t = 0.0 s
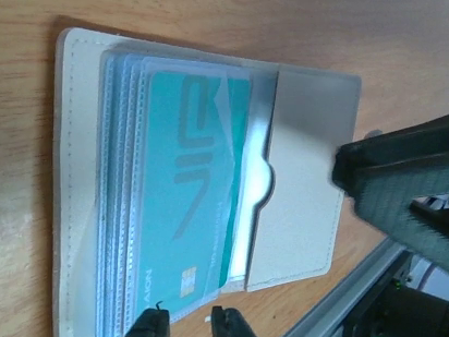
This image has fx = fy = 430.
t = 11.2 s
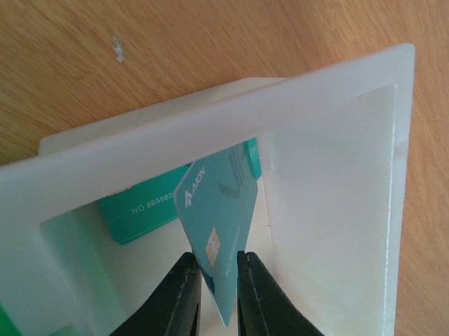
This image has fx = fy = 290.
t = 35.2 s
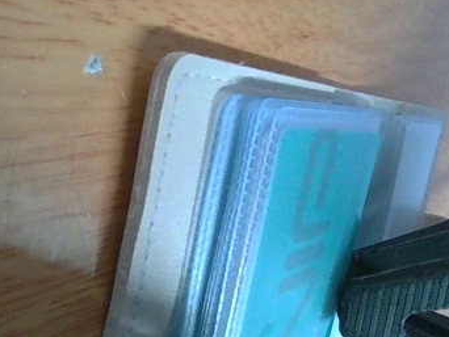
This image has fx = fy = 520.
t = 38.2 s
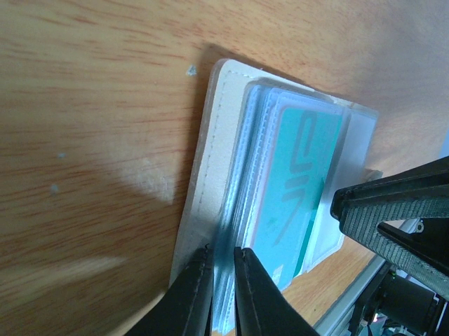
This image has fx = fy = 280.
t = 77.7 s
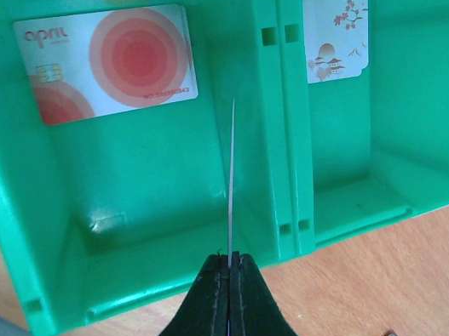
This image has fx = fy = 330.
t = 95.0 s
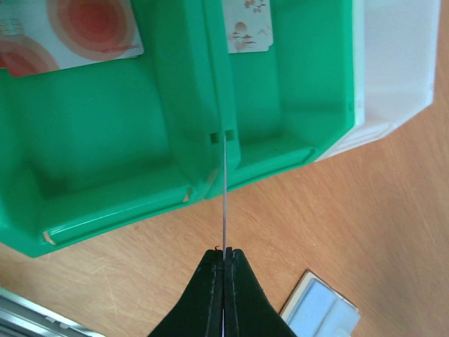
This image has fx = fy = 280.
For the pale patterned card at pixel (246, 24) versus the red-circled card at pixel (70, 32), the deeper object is the pale patterned card.
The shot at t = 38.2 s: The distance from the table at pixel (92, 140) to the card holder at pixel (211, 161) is 0.033 meters.
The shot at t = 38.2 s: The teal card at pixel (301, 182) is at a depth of 0.114 meters.
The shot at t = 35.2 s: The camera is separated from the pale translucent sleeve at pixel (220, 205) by 0.090 meters.
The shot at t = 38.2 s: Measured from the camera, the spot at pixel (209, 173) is 0.082 meters away.
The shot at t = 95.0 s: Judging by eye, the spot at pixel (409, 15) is 0.262 meters from the camera.
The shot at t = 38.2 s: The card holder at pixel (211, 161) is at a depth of 0.081 meters.
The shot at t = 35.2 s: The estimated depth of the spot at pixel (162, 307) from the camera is 0.088 meters.
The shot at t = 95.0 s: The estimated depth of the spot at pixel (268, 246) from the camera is 0.308 meters.
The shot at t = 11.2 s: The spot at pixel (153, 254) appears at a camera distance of 0.149 meters.
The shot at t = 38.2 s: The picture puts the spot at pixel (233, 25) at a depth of 0.080 meters.
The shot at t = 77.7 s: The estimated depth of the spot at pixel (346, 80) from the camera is 0.233 meters.
